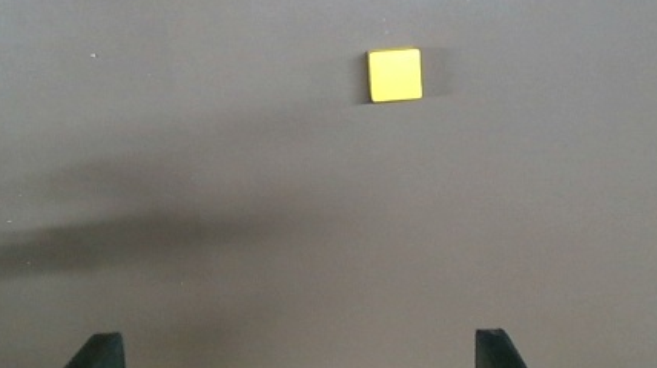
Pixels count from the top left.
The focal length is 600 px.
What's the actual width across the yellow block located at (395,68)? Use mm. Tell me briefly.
About 49 mm.
